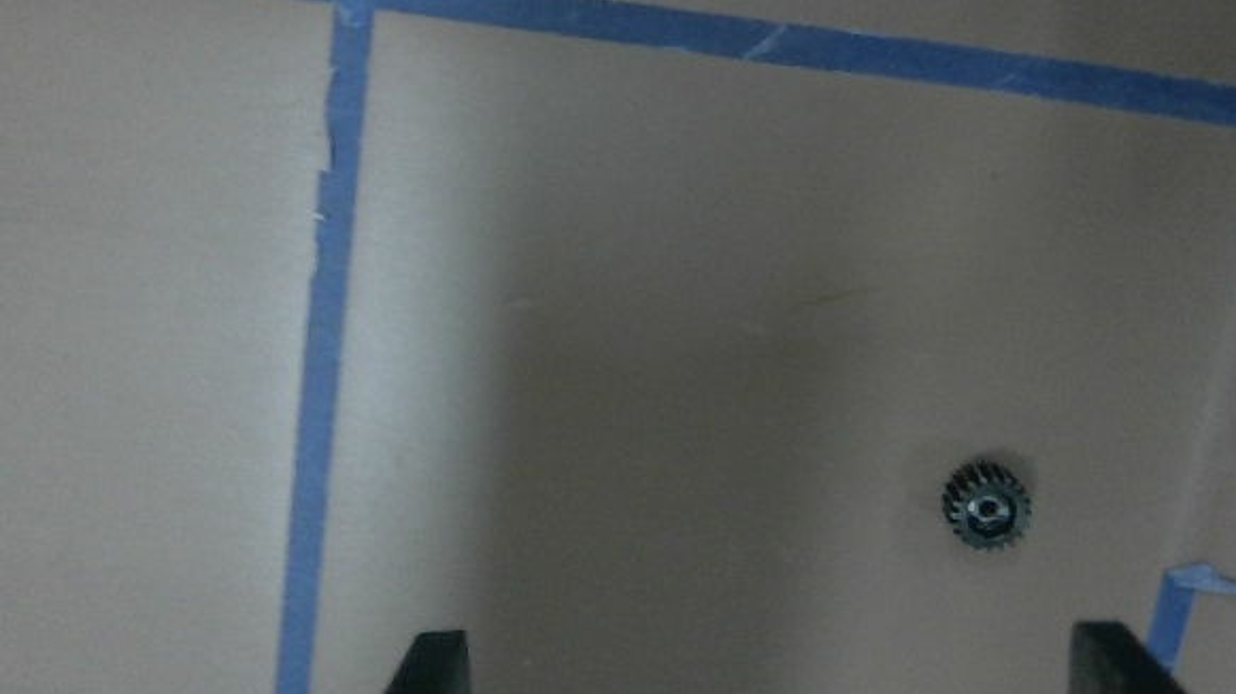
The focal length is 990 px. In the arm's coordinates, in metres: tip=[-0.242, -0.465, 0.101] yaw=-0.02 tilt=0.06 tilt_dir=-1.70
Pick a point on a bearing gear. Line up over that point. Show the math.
Bearing gear: pixel (986, 503)
Spot straight below the gripper: (737, 439)
Gap right in the picture ~ 0.066 m
Gap up in the picture ~ -0.018 m
Picture right, in the arm's axes = (cos(yaw), sin(yaw)) = (cos(-0.02), sin(-0.02)) = (1.000, -0.020)
Picture up, in the arm's axes = (-sin(yaw), cos(yaw)) = (0.020, 1.000)
Move = gap right * picture right + gap up * picture up = 0.066 * (1.000, -0.020) + (-0.018) * (0.020, 1.000) = (0.066, -0.019) m
Goal = tip + move = (-0.242, -0.465) + (0.066, -0.019) = (-0.176, -0.484) m
Length of the move = sqrt(0.066**2 + (-0.019)**2) = 0.069 m
Lined up to begin with (within 0.02 m)? 0.069 >= 0.02, so no
